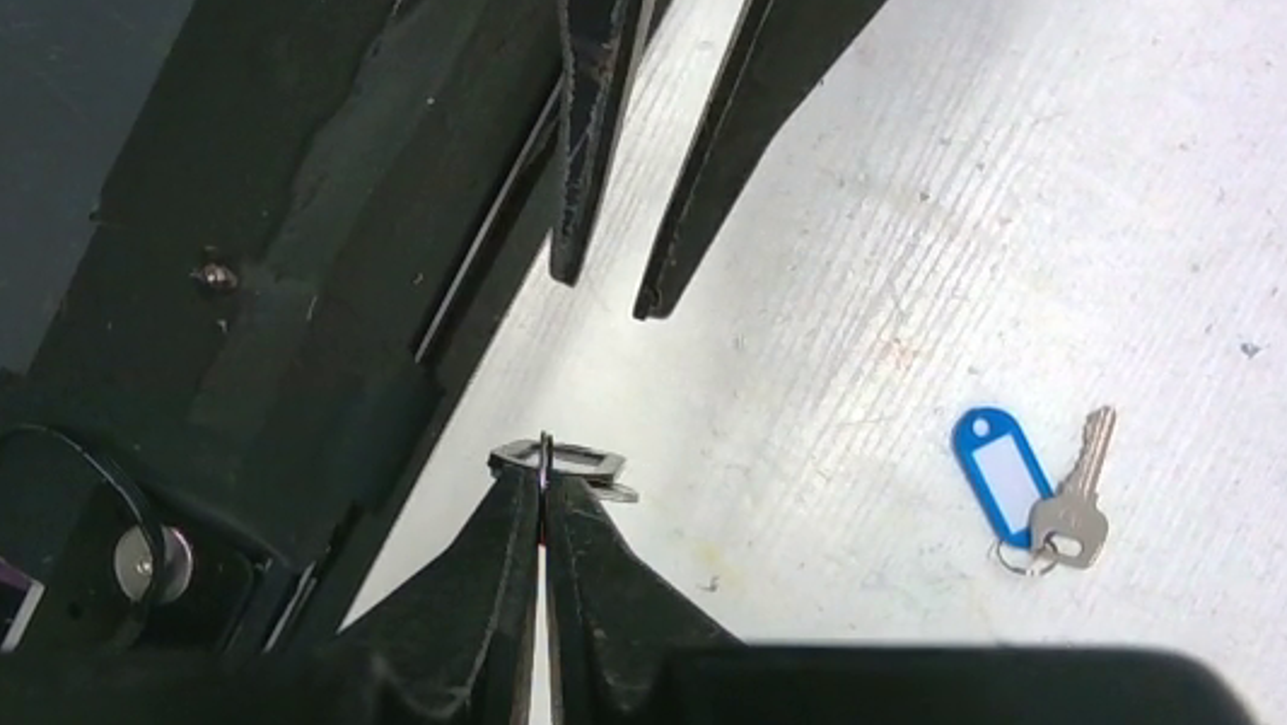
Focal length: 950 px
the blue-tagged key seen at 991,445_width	2.2 centimeters.
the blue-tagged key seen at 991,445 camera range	31.1 centimeters.
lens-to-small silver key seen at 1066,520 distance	30.7 centimeters.
